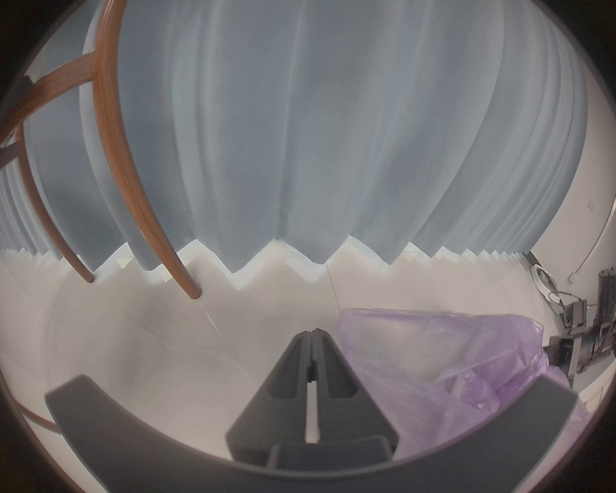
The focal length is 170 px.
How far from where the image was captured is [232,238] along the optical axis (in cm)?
26.5

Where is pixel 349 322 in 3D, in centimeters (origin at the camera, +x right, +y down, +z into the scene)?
(8.5, 15.5, 31.8)

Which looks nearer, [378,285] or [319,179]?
[319,179]

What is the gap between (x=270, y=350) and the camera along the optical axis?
10.14 inches

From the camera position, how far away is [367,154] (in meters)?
0.210

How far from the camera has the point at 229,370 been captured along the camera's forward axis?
0.218 meters

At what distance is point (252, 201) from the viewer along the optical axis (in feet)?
0.871

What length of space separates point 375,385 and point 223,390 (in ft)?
0.847

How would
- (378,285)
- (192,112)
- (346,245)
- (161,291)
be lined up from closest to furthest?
(192,112), (161,291), (378,285), (346,245)

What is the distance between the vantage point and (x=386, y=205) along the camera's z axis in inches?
14.10

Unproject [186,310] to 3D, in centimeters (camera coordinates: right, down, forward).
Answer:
(-23.7, 12.5, 26.8)

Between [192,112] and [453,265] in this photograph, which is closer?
[192,112]

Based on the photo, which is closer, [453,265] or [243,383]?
[243,383]

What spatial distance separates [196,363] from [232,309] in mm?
120

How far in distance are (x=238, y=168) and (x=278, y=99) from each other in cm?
11.8

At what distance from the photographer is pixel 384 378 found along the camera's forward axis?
241mm

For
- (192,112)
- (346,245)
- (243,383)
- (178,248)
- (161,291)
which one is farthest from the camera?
(346,245)

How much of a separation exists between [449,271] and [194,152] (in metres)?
0.770

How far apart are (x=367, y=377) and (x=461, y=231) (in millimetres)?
578

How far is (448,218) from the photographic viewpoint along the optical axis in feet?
1.304

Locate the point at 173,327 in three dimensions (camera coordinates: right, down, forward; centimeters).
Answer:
(-25.2, 15.1, 23.9)

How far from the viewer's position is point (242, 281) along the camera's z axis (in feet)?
1.117

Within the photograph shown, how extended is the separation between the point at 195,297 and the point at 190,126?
295 millimetres
